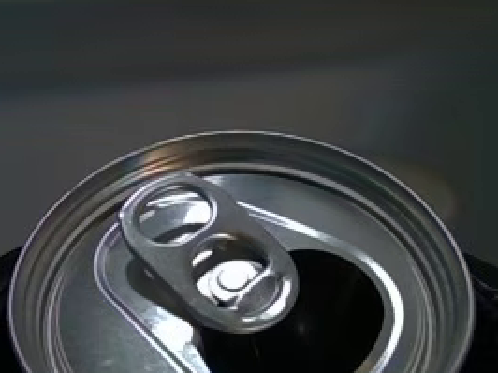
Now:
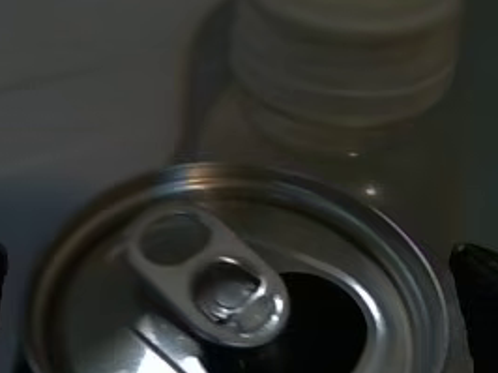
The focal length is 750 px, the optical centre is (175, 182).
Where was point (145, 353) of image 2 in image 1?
moved
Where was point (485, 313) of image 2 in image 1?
on the gripper
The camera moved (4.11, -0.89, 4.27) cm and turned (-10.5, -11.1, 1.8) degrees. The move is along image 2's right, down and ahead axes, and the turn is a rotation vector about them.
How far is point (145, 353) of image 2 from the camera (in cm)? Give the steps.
In image 1: it moved, so can't triangulate
Depth ~ 8.0 cm
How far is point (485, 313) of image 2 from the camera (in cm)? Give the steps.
In image 1: it moves with the camera, so can't triangulate
Depth ~ 9.2 cm
